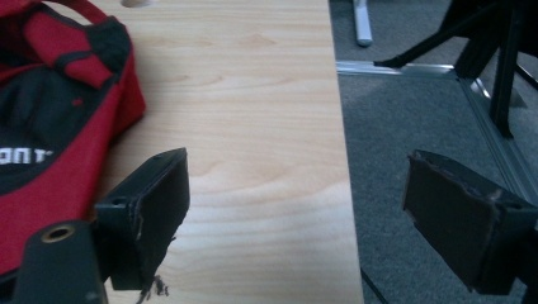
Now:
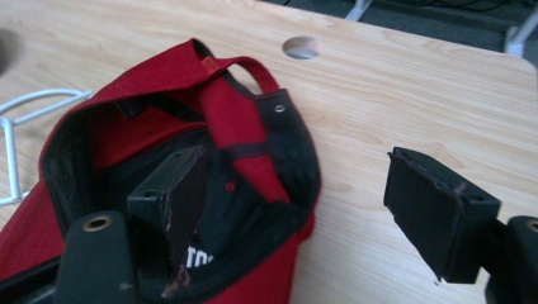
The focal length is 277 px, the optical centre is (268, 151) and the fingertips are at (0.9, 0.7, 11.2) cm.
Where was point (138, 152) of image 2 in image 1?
out of view
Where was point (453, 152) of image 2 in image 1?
[267, 37]
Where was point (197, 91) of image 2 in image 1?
[21, 28]
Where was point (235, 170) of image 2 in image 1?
[68, 75]
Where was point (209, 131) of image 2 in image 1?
[38, 54]
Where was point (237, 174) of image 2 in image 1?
[72, 78]
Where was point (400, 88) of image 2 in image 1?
[225, 8]
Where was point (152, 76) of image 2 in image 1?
out of view
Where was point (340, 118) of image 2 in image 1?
[177, 37]
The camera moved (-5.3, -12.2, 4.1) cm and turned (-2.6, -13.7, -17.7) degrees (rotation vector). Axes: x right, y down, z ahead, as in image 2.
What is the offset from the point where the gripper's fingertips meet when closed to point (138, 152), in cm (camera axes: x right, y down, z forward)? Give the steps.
Same point in image 1: out of view, so can't triangulate
Depth by eye ≈ 24.1 cm
Right of the camera = (x - centre x) × depth / focal length = (138 - 268) × 24.1 / 277 = -11.3 cm
Down from the camera = (y - centre y) × depth / focal length = (152 - 151) × 24.1 / 277 = 0.1 cm
From the fingertips = (right, down, depth) - fingertips = (-11.3, 0.1, 24.1) - (0.9, 0.7, 11.2) = (-12.2, -0.6, 12.9) cm
Would closing now pinch that exact spot? no
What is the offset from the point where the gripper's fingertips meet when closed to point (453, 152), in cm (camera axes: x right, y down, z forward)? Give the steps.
Same point in image 1: (267, 37)
Lens distortion: small
With the camera's turn undone = (267, 37) rotated by (2.6, 13.7, 17.7) degrees = (374, 33)
Shift in y = 33 - 152 = -119 px
Pixels from centre = 33 - 151 = -118 px
Depth = (focal length × move down - pixels from centre × move ahead) / shift = (277 × (-12.2) - (-118) × 4.1) / (-119) = (-3379.4 - (-483.8)) / (-119) = -2895.6 / (-119) = 24.3 cm
Right of the camera ≈ 16.4 cm
Down from the camera ≈ 0.1 cm
From the fingertips = (right, down, depth) - fingertips = (16.4, 0.1, 24.3) - (0.9, 0.7, 11.2) = (15.5, -0.6, 13.1) cm
Would closing now pinch that exact spot? no
